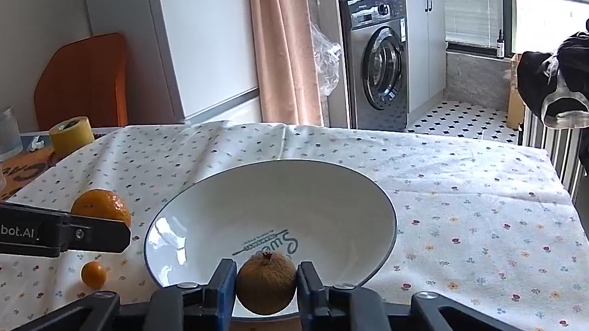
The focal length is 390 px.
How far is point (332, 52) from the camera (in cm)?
151.4
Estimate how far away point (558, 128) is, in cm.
88.5
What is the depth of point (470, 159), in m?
0.428
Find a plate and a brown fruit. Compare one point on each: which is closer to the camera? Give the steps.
Plate: pixel (322, 214), depth ~ 35.7 cm
Brown fruit: pixel (264, 283), depth ~ 12.3 cm
Compare the depths: 12.3 < 35.7
Answer: brown fruit
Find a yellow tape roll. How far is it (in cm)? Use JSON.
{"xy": [70, 135], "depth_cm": 60.7}
